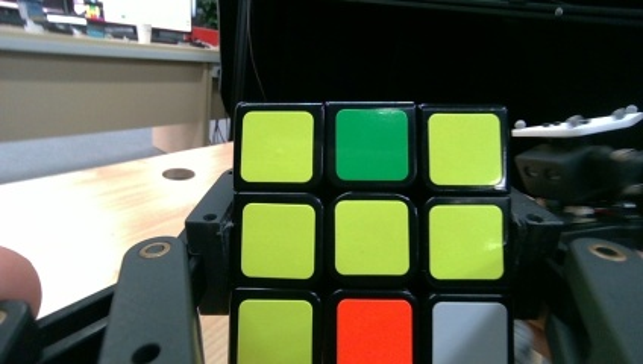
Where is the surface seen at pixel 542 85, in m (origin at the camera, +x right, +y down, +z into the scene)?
(0.635, -0.276, 0.938)

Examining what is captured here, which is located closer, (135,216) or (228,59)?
(135,216)

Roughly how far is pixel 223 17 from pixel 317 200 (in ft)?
5.496

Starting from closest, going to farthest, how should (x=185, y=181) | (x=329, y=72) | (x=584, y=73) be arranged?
(x=185, y=181)
(x=584, y=73)
(x=329, y=72)

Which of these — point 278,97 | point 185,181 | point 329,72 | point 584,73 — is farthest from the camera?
point 278,97

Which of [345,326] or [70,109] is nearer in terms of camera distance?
[345,326]

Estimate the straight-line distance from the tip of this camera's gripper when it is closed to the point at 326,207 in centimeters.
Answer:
3.7

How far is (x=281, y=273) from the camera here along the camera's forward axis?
0.245 feet

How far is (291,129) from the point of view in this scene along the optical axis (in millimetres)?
77

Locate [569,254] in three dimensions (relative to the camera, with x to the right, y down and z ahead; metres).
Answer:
(0.051, 0.015, 0.067)

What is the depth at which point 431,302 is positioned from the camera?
71 millimetres

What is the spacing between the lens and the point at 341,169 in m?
0.076

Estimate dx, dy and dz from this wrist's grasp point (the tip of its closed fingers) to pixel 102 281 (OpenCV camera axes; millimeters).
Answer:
(-207, 88, 183)

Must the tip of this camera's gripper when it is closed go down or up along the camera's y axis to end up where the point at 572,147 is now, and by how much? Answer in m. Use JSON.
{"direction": "up", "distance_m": 0.022}

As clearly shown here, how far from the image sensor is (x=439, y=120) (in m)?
0.075

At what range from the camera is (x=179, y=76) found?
1.702m

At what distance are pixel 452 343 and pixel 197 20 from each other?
2.295m

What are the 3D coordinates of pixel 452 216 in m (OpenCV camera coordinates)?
(0.029, 0.008, 0.073)

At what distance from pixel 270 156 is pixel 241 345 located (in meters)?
0.043

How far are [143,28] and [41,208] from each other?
1.543 metres

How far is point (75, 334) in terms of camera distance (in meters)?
0.064

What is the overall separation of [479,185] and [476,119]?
15 millimetres

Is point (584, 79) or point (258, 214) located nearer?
point (258, 214)

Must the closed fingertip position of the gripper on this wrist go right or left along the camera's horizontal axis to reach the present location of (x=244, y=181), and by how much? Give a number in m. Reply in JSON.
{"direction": "left", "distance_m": 0.028}

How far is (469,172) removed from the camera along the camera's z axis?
74 millimetres

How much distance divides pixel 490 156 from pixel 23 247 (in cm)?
41.4

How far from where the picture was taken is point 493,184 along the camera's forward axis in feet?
0.240
